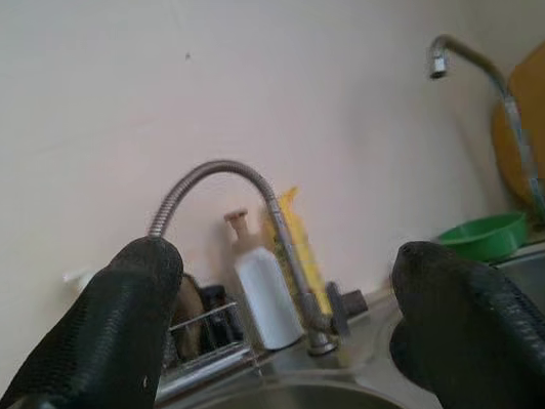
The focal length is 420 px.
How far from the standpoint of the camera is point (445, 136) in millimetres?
805

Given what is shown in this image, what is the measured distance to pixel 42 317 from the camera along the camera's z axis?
1.639 feet

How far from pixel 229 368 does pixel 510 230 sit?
444 millimetres

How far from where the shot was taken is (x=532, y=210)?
2.548 feet

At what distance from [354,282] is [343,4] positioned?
1.689 feet

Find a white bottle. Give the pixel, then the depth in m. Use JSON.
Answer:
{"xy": [264, 288], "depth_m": 0.543}

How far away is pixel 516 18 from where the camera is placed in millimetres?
811

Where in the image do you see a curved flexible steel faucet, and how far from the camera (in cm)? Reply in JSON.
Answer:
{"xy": [281, 229], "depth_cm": 50.6}

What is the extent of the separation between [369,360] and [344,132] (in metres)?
0.40

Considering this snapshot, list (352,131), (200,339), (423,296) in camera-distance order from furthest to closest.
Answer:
(352,131) > (200,339) > (423,296)

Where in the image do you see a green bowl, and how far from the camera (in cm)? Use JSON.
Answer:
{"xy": [485, 236], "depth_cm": 60.9}

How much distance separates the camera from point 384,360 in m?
0.44

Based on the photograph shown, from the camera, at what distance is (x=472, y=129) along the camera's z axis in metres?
0.82

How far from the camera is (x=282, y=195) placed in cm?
60.4

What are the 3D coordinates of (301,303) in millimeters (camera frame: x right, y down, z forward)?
(35, 122, 514)

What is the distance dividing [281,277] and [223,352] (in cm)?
11.8

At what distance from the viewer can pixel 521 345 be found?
0.06 m

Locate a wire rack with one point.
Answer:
(203,328)

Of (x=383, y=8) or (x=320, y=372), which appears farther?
(x=383, y=8)

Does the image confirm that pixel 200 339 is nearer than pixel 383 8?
Yes

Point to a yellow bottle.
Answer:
[299, 247]

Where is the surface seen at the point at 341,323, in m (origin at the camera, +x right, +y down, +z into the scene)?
(0.079, 0.137, 0.481)
